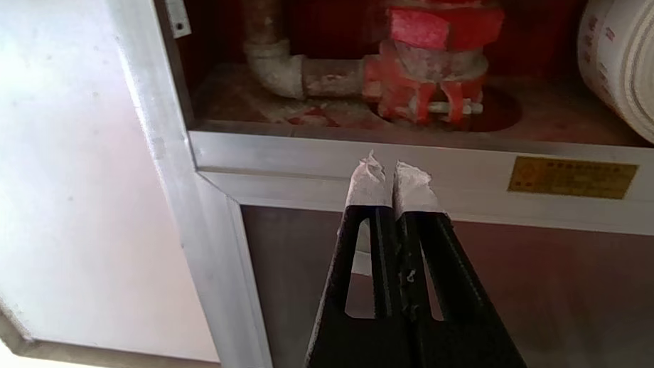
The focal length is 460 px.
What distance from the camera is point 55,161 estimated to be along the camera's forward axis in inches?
29.80

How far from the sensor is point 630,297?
43.0 cm

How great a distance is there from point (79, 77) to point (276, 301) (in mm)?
410

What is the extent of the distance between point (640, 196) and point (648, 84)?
8.7 cm

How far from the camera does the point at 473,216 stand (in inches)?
15.53

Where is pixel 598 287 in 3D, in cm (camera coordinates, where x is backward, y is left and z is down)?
(-42.7, -25.9, 9.8)

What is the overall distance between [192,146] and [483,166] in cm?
24.2

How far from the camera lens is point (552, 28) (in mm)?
438

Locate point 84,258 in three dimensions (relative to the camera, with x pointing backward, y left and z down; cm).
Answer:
(-90.8, 46.0, 14.3)

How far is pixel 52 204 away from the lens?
0.824 metres

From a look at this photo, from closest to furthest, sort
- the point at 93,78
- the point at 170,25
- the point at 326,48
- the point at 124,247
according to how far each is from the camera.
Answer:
the point at 170,25 → the point at 326,48 → the point at 93,78 → the point at 124,247

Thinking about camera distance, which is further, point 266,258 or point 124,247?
point 124,247

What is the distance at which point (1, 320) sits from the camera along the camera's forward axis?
109.2cm

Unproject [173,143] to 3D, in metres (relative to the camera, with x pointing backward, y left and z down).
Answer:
(-0.407, 0.130, -0.034)

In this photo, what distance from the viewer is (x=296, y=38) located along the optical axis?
0.456 metres

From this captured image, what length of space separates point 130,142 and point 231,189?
13.99 inches

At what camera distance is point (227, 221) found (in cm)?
45.2

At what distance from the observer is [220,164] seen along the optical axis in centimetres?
41.1

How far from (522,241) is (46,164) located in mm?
721

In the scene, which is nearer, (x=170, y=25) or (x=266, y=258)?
(x=170, y=25)

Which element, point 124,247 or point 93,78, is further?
point 124,247

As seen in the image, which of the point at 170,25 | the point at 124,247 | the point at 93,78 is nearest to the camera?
the point at 170,25

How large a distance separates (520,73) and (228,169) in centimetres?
30.7
